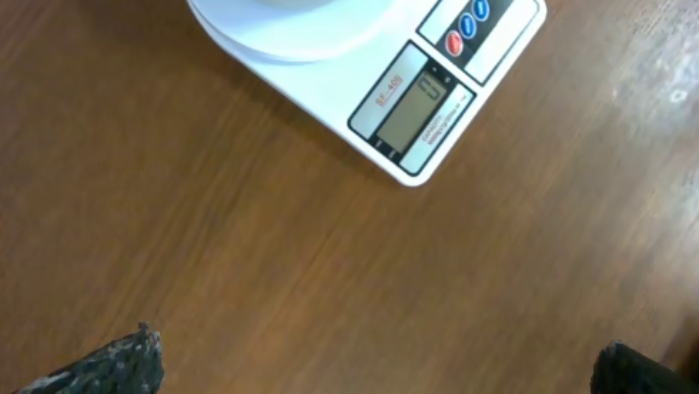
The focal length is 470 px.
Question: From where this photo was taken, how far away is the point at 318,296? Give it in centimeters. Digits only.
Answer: 30.3

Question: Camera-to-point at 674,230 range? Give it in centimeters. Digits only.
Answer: 29.9

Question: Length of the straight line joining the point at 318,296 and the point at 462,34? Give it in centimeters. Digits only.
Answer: 19.1

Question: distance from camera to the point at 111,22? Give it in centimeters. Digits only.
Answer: 31.6

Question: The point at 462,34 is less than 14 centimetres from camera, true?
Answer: no

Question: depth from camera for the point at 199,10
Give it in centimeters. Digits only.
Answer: 27.7

